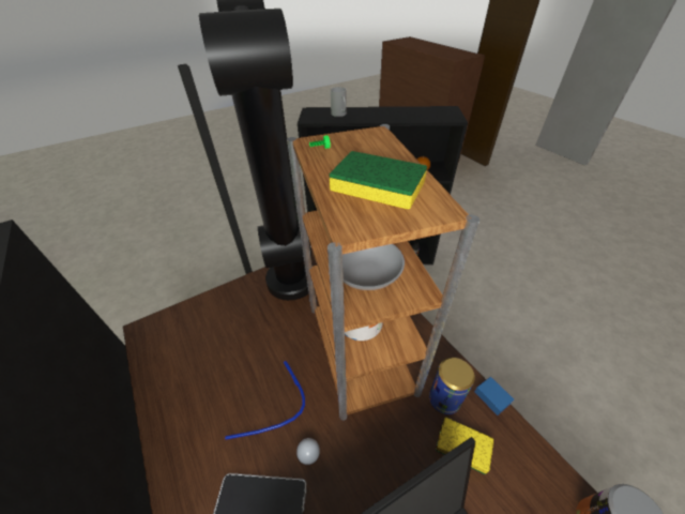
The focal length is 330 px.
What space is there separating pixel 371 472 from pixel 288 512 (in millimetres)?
159

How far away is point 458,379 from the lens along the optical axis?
0.610 meters

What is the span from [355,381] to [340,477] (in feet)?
0.588

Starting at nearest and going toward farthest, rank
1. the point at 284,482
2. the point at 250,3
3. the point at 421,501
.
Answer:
1. the point at 421,501
2. the point at 284,482
3. the point at 250,3

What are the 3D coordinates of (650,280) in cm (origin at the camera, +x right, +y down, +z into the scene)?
(190.1, 14.2, 202.6)

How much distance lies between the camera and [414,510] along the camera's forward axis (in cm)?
45.3

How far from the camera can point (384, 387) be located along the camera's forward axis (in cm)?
71.4

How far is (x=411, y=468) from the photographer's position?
614mm

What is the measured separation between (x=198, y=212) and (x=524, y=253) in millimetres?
2453

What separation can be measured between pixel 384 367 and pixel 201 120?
124.2 centimetres

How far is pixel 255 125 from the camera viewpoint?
567mm

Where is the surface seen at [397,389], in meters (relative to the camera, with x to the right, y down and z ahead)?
(0.119, 0.286, 0.710)

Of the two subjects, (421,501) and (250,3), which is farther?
(250,3)

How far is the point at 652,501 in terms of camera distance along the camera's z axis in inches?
19.00

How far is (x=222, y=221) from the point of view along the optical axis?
255.1cm

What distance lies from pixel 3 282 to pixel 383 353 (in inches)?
24.37

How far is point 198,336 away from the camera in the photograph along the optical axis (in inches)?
32.71

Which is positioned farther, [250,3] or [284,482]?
[250,3]

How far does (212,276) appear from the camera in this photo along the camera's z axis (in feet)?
6.969

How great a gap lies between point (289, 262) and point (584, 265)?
84.33 inches

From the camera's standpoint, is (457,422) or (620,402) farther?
(620,402)

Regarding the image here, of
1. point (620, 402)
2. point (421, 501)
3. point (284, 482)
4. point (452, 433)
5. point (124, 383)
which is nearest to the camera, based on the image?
point (421, 501)

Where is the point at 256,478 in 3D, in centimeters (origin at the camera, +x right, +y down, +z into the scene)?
(-15.8, 40.5, 60.1)
